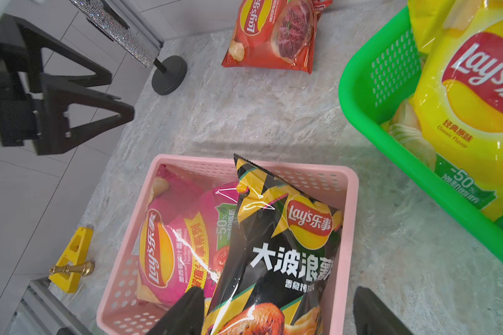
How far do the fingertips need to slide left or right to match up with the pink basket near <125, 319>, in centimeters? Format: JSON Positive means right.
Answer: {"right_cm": -24.1}
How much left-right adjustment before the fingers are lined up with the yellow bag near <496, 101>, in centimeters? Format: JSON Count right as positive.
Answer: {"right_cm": 16.8}
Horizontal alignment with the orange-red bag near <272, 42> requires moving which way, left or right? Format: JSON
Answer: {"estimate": "left"}
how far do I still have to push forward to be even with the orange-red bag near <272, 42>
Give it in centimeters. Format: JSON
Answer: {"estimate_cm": 37.9}
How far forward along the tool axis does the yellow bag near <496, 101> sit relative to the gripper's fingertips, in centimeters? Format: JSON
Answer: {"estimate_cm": 10.9}
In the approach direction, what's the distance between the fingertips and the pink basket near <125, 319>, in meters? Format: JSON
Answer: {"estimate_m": 0.133}
